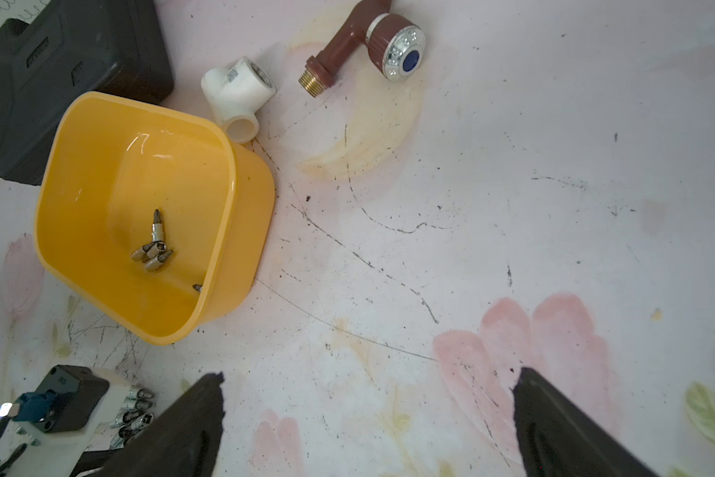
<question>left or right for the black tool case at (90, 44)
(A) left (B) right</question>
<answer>A</answer>
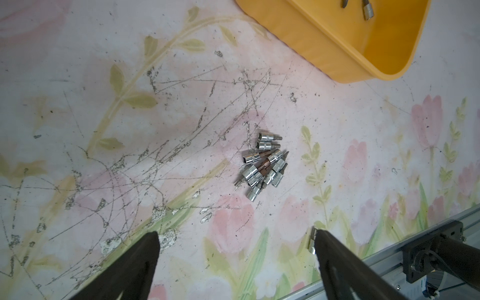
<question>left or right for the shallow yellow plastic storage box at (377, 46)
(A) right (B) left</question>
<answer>A</answer>
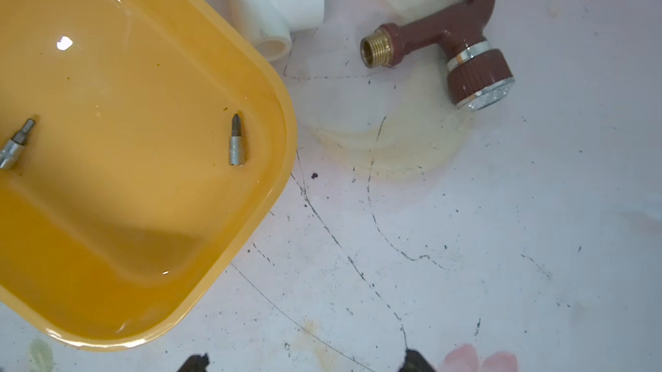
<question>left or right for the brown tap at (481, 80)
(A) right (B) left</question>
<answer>A</answer>
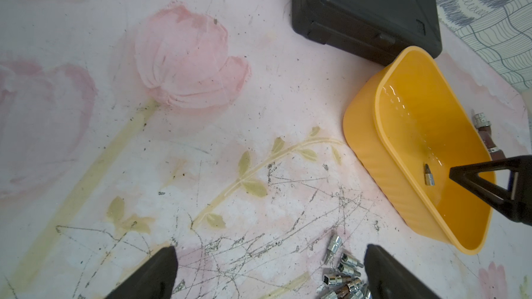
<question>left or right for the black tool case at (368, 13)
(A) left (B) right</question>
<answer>B</answer>
